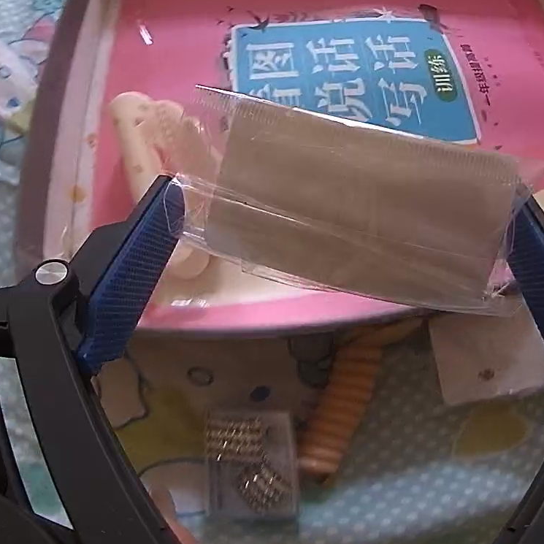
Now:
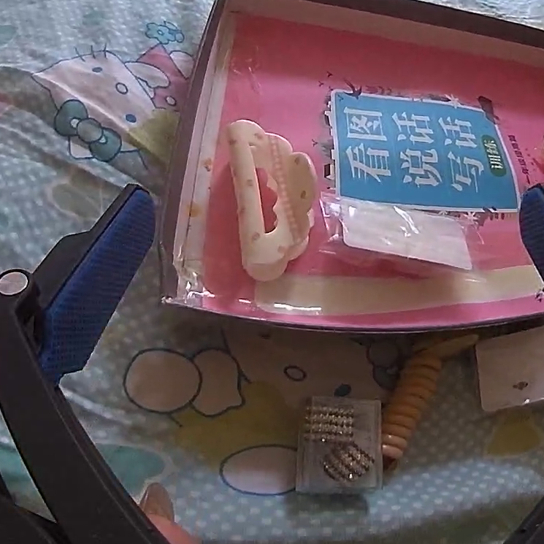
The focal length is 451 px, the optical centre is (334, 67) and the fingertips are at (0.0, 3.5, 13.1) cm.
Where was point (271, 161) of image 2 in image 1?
[160, 133]
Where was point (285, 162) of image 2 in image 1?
[175, 131]
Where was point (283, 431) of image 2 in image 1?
[195, 442]
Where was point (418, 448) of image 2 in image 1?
[365, 454]
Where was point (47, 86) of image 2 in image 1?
out of view
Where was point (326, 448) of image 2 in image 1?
[236, 467]
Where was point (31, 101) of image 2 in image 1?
out of view
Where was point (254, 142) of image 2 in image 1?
[140, 117]
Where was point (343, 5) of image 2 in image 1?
out of view
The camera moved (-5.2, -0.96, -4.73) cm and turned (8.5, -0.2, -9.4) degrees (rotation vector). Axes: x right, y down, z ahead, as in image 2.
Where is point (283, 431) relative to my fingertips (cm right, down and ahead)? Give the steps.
Same point in image 1: (195, 442)
Lens distortion: too large to triangulate
Depth by eye ≈ 14.2 cm
Right of the camera ≈ -2.1 cm
Down from the camera ≈ 15.2 cm
From the fingertips = (right, down, depth) − fingertips = (-2.1, 15.2, 14.2) − (0.0, 3.5, 13.1) = (-2.1, 11.7, 1.1) cm
Between the fingers? no
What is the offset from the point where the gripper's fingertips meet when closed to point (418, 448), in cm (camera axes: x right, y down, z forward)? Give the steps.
Same point in image 1: (365, 454)
Lens distortion: large, but it mostly cancels out here
With the camera's turn undone = (365, 454) rotated by (-8.5, 0.2, 9.4) degrees = (292, 588)
Parallax in y = 588 − 448 = 140 px
Pixels from centre = 588 − 67 = 521 px
Depth = (focal length × move down − pixels from centre × move ahead) / parallax = (451 × (-0.96) − 521 × (-4.73)) / 140 = (-432.96 − (-2464.33)) / 140 = 2031.37 / 140 = 14.5 cm
Right of the camera ≈ 3.8 cm
Down from the camera ≈ 17.0 cm
From the fingertips = (right, down, depth) − fingertips = (3.8, 17.0, 14.5) − (0.0, 3.5, 13.1) = (3.8, 13.5, 1.4) cm
Between the fingers? no
